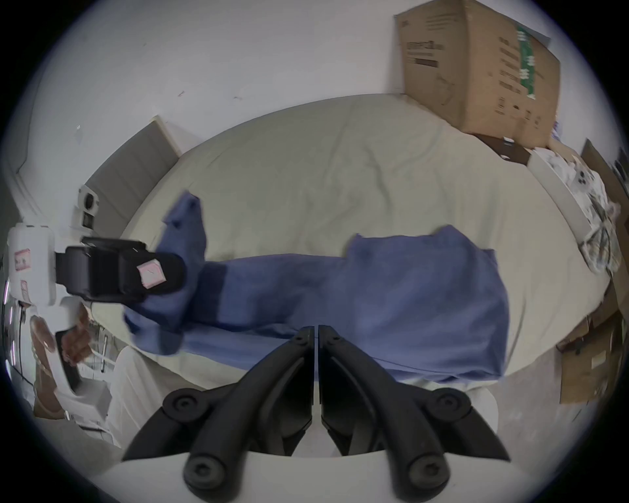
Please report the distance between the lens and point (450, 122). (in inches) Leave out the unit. 16.6
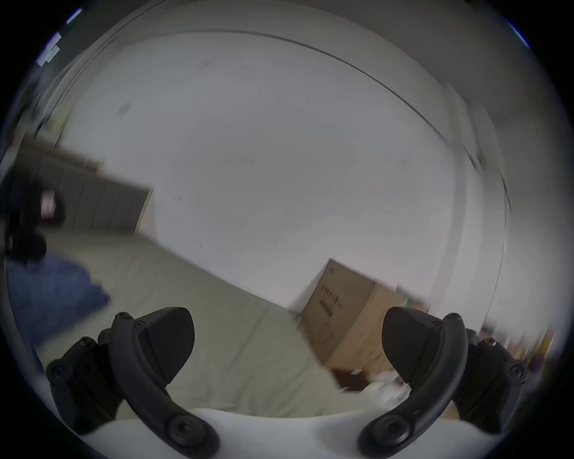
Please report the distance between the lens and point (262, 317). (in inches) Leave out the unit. 35.5
